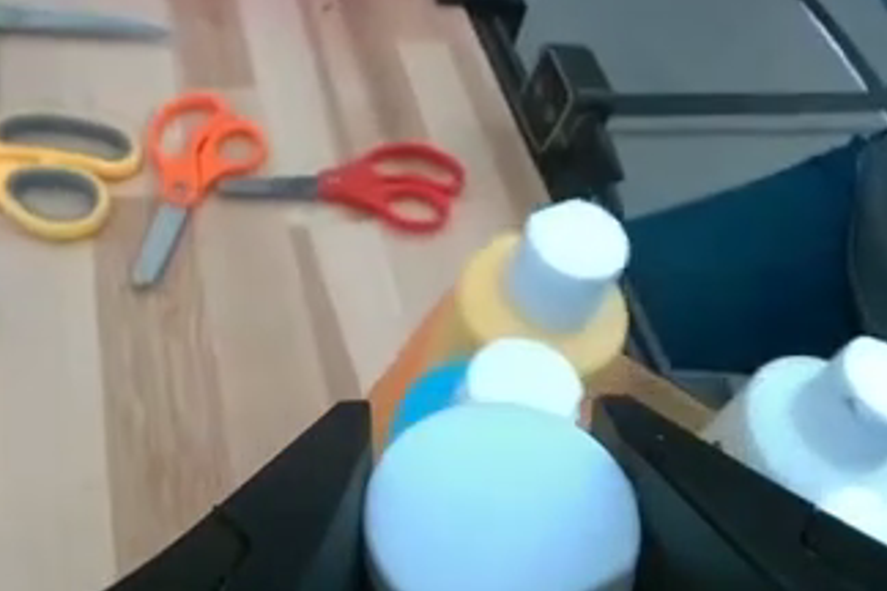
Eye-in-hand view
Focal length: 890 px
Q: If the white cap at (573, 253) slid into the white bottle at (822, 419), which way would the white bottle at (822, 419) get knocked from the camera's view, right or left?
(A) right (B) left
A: A
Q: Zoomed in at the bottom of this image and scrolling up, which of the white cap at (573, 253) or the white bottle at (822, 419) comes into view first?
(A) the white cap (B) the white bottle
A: B
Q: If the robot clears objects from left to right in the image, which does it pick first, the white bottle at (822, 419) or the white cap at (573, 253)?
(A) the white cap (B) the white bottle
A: A
